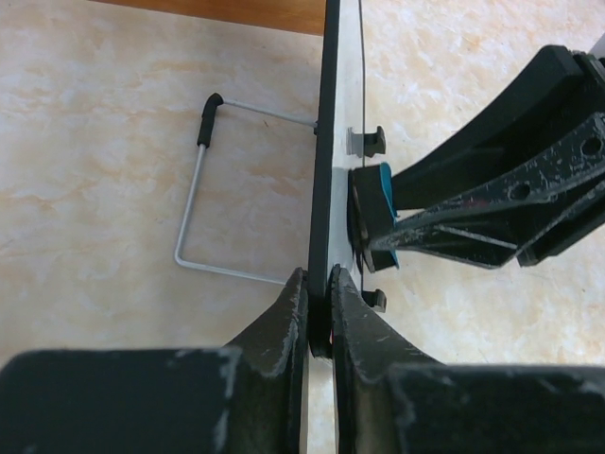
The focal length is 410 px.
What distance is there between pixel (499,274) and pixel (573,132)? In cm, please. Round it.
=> approximately 29 cm
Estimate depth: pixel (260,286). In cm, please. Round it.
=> approximately 32 cm
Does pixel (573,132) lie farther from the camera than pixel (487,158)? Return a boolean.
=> false
